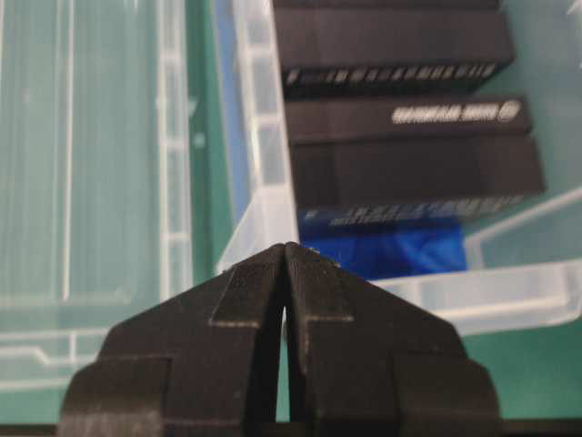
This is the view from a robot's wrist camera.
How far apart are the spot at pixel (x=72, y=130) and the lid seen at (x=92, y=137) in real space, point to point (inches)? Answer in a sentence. distance from the spot at pixel (x=72, y=130) to the lid seen at (x=92, y=137) is roughly 0.5 in
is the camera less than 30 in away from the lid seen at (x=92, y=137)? yep
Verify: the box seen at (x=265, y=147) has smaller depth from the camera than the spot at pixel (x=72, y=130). yep
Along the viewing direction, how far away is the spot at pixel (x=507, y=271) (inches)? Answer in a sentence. The depth at the spot at pixel (x=507, y=271) is 10.0 in.
